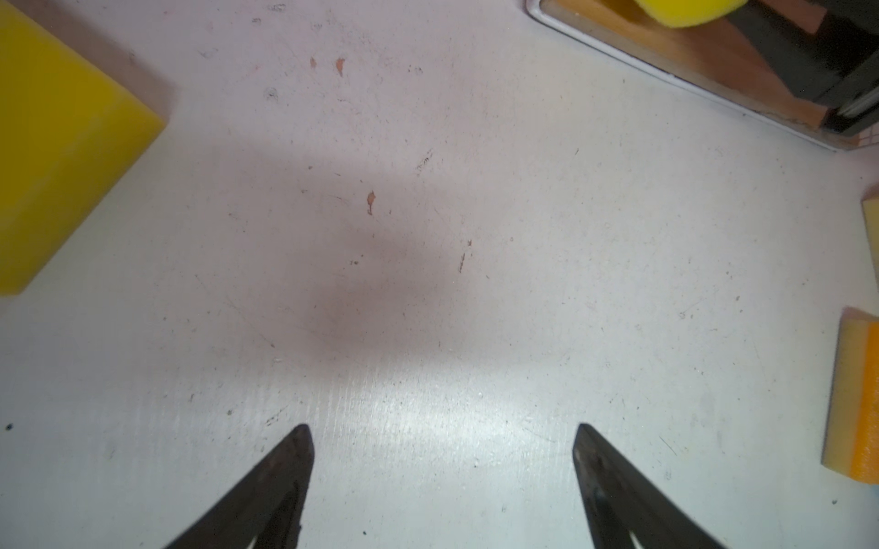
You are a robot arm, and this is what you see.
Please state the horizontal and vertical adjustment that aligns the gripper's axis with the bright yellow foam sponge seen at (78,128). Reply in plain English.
The sideways and vertical offset from the gripper's axis to the bright yellow foam sponge seen at (78,128) is 123 millimeters to the left and 81 millimeters up.
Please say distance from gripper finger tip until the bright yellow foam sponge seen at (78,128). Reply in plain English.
The straight-line distance between the gripper tips and the bright yellow foam sponge seen at (78,128) is 157 millimeters.
